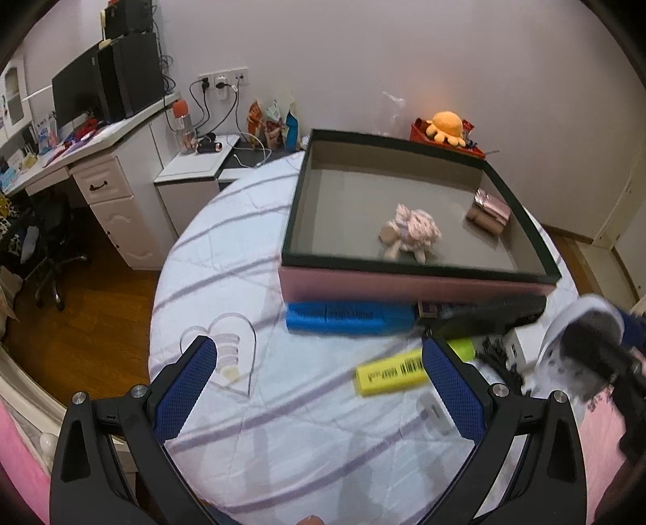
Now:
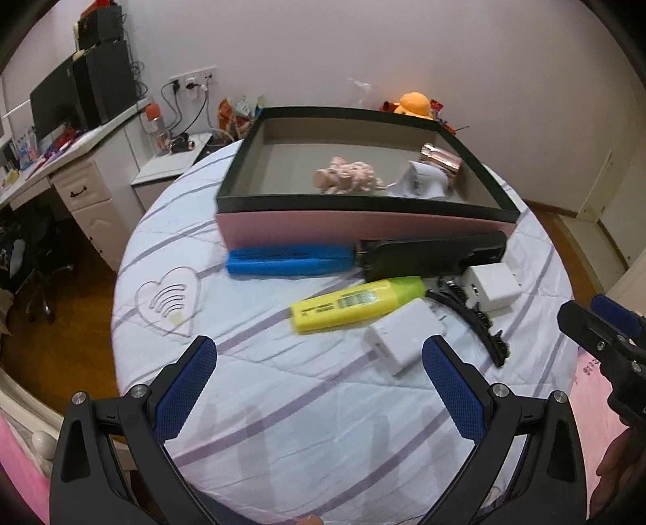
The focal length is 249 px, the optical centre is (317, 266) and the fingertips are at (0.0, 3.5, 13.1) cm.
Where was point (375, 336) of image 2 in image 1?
[430, 399]
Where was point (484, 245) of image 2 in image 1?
[528, 309]
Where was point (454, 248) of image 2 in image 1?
[503, 313]
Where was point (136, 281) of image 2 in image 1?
[179, 323]
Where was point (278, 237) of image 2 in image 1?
[342, 294]
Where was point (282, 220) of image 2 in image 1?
[350, 280]
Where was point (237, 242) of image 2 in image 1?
[297, 295]
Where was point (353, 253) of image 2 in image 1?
[415, 316]
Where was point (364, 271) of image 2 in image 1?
[424, 334]
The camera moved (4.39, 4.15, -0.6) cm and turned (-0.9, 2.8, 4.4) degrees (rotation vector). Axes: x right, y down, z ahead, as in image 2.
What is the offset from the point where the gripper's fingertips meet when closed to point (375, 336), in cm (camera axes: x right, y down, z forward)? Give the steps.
In image 1: (430, 399)
Lens distortion: too large to triangulate
Estimated depth ≈ 15.7 cm
Right of the camera ≈ 3.9 cm
Down from the camera ≈ 4.7 cm
From the fingertips = (right, down, depth) - fingertips = (3.9, 4.7, 15.7) - (0.0, 3.5, 13.1) = (3.9, 1.2, 2.6) cm
Would closing now pinch that exact spot? no
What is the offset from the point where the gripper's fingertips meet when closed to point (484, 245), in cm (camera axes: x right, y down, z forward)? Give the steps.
In image 1: (528, 309)
Lens distortion: too large to triangulate
Estimated depth ≈ 18.4 cm
Right of the camera ≈ 14.9 cm
Down from the camera ≈ -1.8 cm
From the fingertips = (right, down, depth) - fingertips = (14.9, -1.8, 18.4) - (0.0, 3.5, 13.1) = (14.9, -5.3, 5.3) cm
Would closing now pinch that exact spot? no
